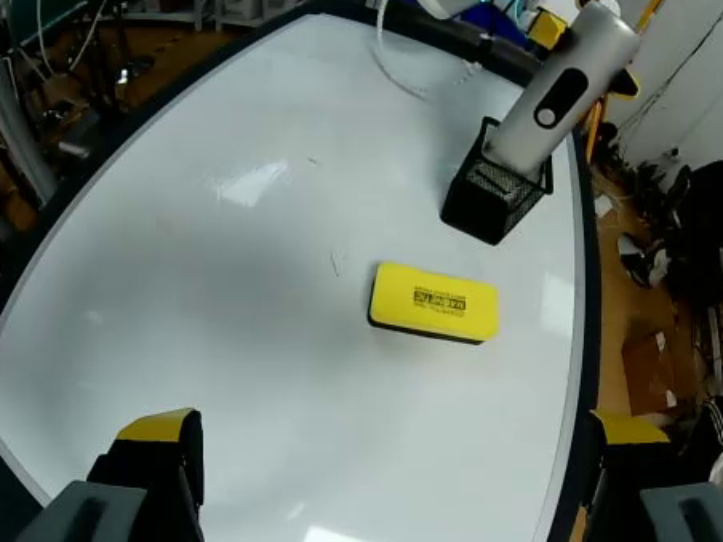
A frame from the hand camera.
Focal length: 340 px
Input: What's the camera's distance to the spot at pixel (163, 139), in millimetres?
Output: 337
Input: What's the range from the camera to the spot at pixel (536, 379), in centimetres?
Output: 27.4
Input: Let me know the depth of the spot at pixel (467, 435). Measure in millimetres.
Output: 243
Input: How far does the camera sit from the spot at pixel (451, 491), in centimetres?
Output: 21.9
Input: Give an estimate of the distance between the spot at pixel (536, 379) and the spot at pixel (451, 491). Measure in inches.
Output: 5.2
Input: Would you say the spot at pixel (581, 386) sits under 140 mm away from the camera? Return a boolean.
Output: False
